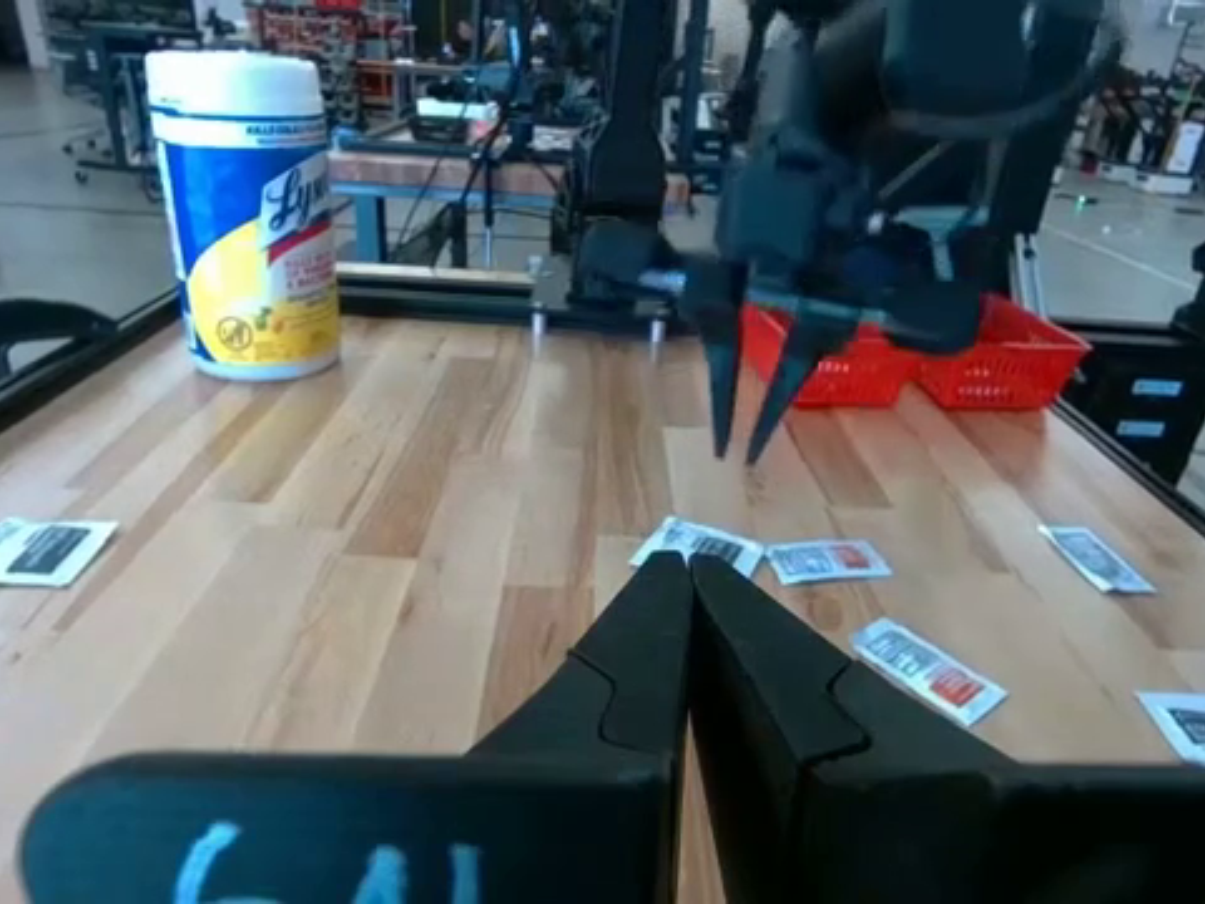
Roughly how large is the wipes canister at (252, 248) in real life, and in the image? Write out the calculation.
Real size ≈ 21.0 cm
Endpoints: (230, 53), (268, 377)
Size in pixels = √((268 - 230)² + (377 - 53)²) = 326 px
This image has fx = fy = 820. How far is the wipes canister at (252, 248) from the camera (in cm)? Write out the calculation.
Depth = focal length · real size / size in pixels = 820 · 21.0 / 326 = 52.8 cm
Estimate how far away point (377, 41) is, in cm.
406.6
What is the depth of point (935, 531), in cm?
46.1
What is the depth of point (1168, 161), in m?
4.197
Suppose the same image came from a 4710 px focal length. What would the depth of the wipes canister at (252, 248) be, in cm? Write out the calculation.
Depth = focal length · real size / size in pixels = 4710 · 21.0 / 326 = 303.4 cm
